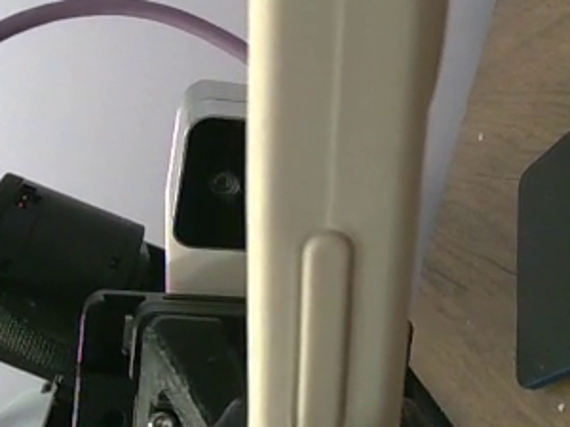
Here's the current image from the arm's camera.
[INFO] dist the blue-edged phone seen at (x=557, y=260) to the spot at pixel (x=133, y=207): 41 cm
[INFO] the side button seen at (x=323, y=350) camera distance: 6 cm
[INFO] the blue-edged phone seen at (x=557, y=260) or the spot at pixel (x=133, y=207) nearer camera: The blue-edged phone seen at (x=557, y=260)
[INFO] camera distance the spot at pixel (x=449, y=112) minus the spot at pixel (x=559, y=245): 29 cm
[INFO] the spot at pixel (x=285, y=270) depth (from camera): 6 cm
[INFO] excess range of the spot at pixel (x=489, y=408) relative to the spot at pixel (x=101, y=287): 21 cm
